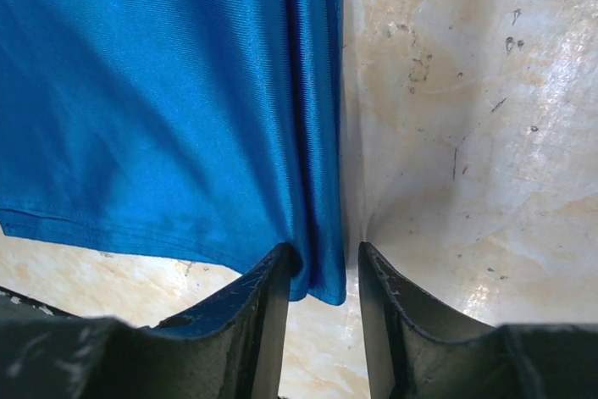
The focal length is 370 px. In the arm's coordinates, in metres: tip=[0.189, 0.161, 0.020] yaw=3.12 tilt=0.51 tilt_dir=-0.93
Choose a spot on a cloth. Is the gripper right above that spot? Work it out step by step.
Cloth: at (157, 94)
Going straight down, the gripper lands at: (325, 247)
Offset right in the picture ≈ -0.072 m
Offset up in the picture ≈ 0.056 m
Picture right, in the arm's axes = (cos(yaw), sin(yaw)) = (cos(3.12), sin(3.12)) = (-1.000, 0.022)
Picture up, in the arm's axes = (-sin(yaw), cos(yaw)) = (-0.022, -1.000)
Move = offset right * picture right + offset up * picture up = -0.072 * (-1.000, 0.022) + 0.056 * (-0.022, -1.000) = (0.071, -0.058) m
New position = tip + move = (0.189, 0.161) + (0.071, -0.058) = (0.260, 0.103) m
Length of the move = sqrt(0.071^2 + (-0.058)^2) = 0.092 m
Lined up (within 0.02 m)? 0.092 >= 0.02, so no
